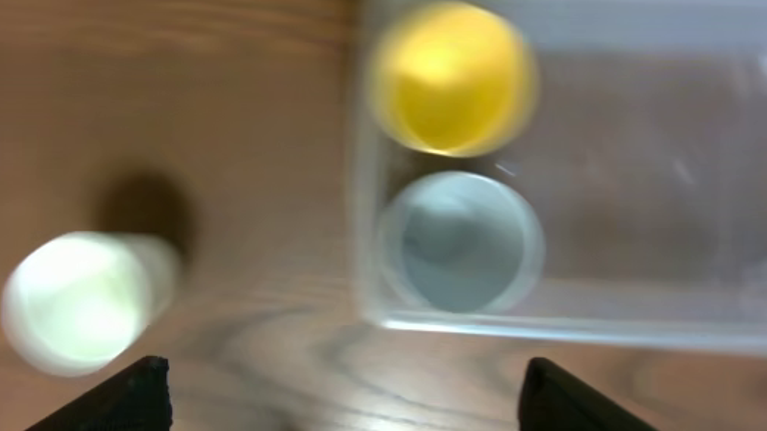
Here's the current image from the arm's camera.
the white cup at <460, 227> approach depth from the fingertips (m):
0.227
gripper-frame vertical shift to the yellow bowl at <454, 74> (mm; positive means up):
+21
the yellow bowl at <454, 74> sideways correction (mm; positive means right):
+70
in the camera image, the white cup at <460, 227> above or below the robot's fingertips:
above
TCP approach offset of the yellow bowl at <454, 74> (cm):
22.5
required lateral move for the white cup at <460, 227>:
right
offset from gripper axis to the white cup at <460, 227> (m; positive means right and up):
+0.086, -0.084
